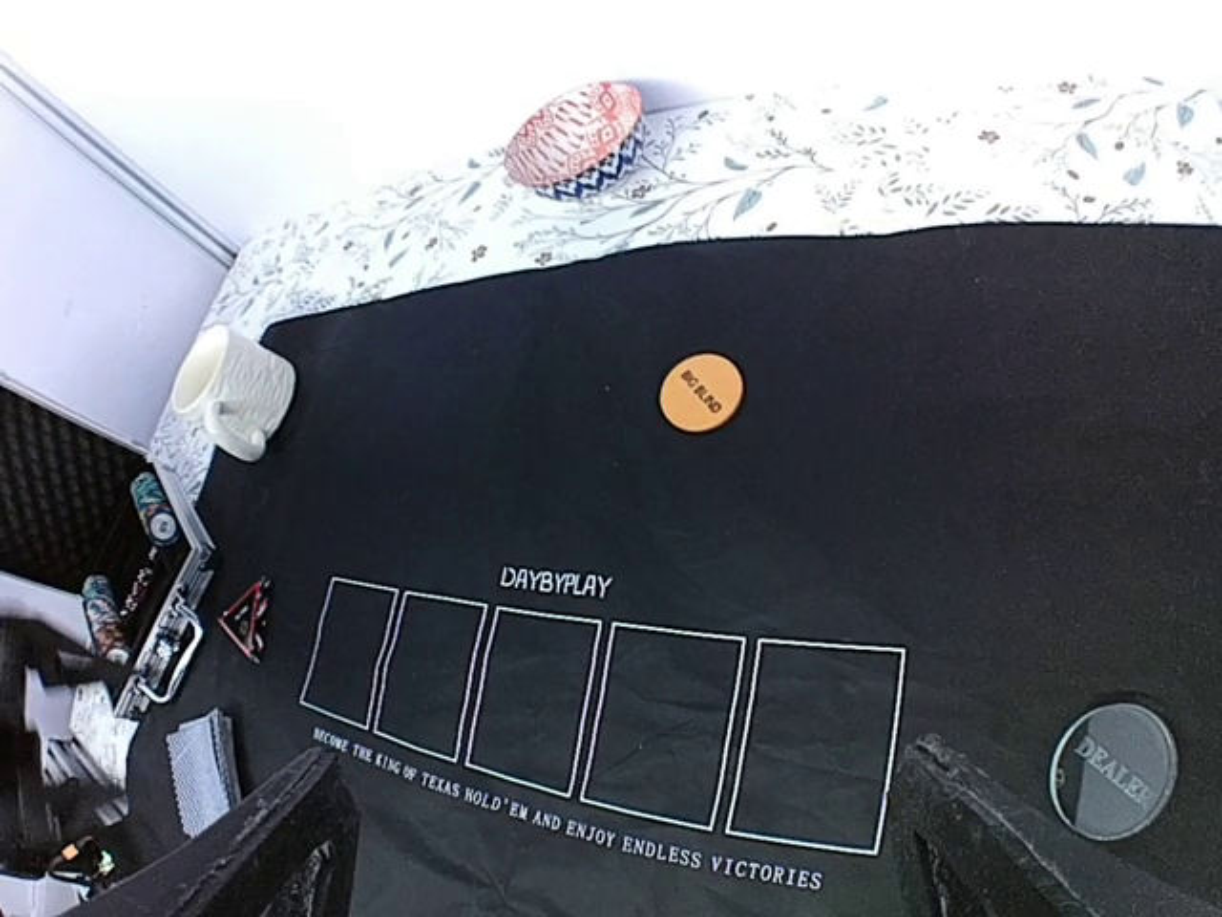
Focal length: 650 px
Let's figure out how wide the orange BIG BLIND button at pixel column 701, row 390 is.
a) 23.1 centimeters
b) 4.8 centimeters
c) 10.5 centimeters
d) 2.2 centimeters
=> b) 4.8 centimeters
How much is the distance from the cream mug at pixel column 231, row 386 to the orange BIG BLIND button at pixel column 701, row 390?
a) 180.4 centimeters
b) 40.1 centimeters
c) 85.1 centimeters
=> b) 40.1 centimeters
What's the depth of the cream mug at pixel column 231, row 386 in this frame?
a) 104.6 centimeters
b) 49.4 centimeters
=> b) 49.4 centimeters
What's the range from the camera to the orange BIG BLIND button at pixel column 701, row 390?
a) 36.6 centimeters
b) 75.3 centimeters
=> a) 36.6 centimeters
